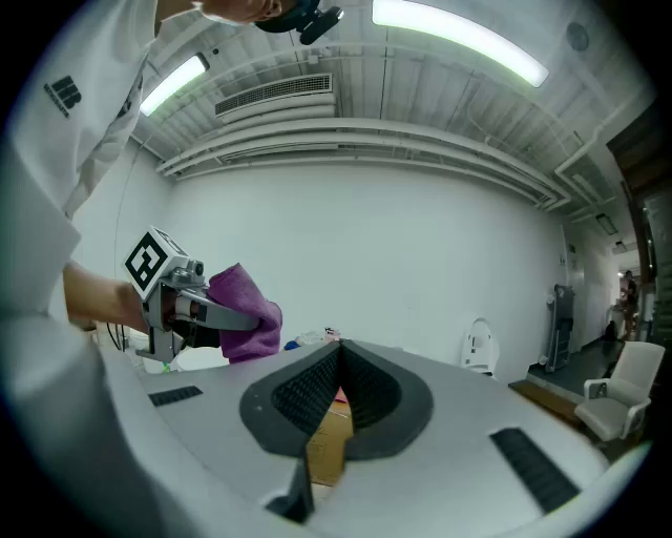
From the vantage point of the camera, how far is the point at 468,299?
50.31 inches

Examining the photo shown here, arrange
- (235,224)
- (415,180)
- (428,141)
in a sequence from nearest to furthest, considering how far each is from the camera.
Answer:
(428,141) < (415,180) < (235,224)

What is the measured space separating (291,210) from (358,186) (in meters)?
0.788

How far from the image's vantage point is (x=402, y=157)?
1547mm

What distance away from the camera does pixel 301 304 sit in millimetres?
1481

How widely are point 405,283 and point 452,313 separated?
0.557 m

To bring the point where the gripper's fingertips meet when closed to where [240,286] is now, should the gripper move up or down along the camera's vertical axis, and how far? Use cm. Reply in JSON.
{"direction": "up", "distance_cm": 2.8}

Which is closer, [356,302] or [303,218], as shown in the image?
[356,302]

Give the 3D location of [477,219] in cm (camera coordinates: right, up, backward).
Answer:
(155.6, 50.9, -139.3)

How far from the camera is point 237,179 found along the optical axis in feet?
6.200

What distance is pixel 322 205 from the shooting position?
1.630m

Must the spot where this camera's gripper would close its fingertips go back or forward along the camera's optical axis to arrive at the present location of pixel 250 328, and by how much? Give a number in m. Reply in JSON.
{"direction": "forward", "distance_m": 0.057}

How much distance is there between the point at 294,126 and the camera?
1.239m

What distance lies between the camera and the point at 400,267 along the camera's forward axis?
1424 mm

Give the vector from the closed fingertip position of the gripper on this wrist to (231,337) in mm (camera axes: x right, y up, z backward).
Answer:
(-123, -37, -55)

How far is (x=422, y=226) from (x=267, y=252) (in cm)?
164.5

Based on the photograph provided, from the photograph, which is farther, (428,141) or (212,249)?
(212,249)

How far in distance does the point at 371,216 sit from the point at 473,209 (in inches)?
47.61

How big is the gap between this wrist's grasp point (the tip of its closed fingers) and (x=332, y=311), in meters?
1.382

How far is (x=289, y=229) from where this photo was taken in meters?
1.632

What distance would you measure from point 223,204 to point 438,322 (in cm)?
294.4

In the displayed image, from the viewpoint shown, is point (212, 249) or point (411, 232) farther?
point (212, 249)

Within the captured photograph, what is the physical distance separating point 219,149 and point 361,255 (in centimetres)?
235.0

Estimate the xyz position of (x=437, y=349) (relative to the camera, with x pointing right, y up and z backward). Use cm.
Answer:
(93.5, -79.9, -124.0)

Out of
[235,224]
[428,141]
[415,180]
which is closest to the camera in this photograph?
[428,141]

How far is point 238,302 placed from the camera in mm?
156

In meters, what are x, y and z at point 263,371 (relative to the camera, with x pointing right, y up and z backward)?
(-0.036, -0.052, -0.064)
